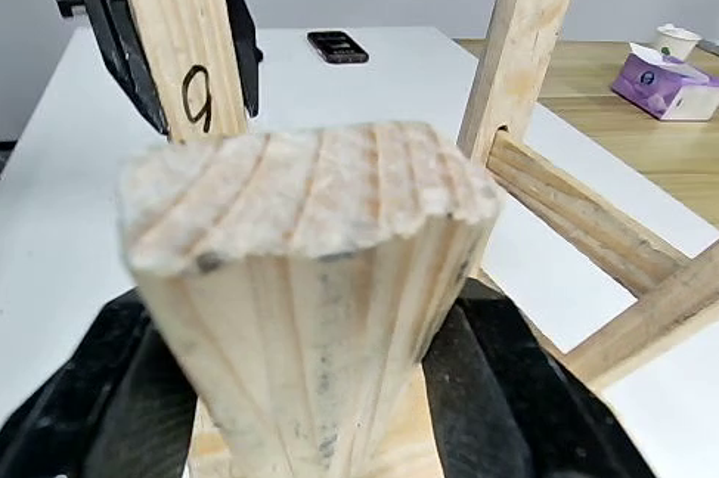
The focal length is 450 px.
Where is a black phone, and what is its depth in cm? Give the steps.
Location: (337, 44)
Edges: (313, 47), (362, 47)
Apparent size = 362 - 313 = 49 px
True size ≈ 8.3 cm
Distance from the camera = focal length · true size / apparent size = 450 · 8.3 / 49 = 76.2 cm
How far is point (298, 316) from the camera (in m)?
0.062
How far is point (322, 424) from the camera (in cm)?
8.5
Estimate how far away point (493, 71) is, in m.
0.199
